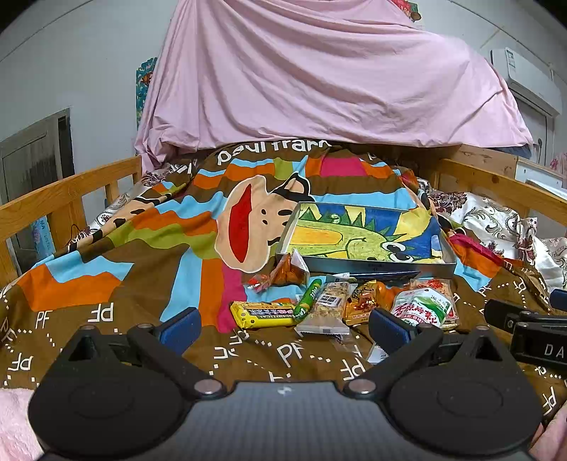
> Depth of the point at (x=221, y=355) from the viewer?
About 25.5 centimetres from the camera.
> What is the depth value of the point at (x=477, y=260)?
Depth: 42.9 centimetres.
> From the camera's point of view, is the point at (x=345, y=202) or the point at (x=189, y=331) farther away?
The point at (x=345, y=202), I'd say.
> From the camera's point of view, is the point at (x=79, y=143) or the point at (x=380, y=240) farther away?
That would be the point at (x=79, y=143).
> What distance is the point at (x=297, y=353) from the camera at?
Depth: 26.0 centimetres.
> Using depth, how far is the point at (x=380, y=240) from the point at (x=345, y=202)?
About 18.0 centimetres, straight-line.
